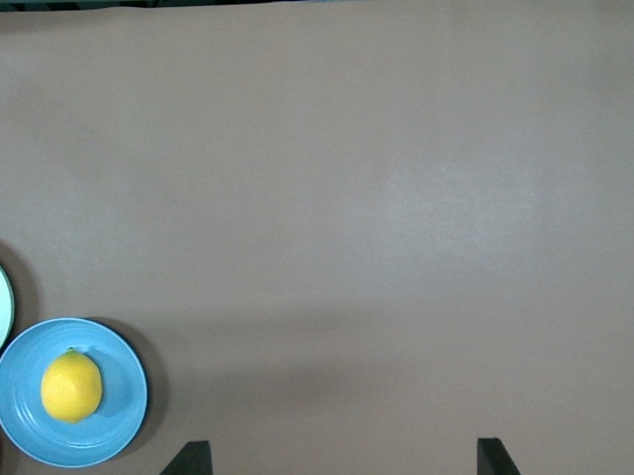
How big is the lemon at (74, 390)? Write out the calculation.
True span ≈ 7.8 cm
Edge pixels: (48, 365), (94, 410)
Span in pixels = √((94 − 48)² + (410 − 365)²) = 64 px
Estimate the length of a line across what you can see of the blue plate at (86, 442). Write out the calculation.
True span ≈ 19.8 cm
Edge pixels: (73, 318), (73, 467)
Span in pixels = 467 − 318 = 149 px
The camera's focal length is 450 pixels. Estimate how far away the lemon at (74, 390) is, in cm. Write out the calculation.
Depth = focal length × true span ÷ span in pixels = 450 × 7.8 ÷ 64 = 54.8 cm
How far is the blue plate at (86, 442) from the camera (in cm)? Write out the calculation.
Depth = focal length × true span ÷ span in pixels = 450 × 19.8 ÷ 149 = 59.8 cm
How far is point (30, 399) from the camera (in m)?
0.596
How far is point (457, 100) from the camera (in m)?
0.590
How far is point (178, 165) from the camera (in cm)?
59.4
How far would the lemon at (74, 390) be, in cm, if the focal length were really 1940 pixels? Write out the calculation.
Depth = focal length × true span ÷ span in pixels = 1940 × 7.8 ÷ 64 = 236.4 cm
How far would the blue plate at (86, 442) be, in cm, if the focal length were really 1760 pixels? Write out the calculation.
Depth = focal length × true span ÷ span in pixels = 1760 × 19.8 ÷ 149 = 233.9 cm
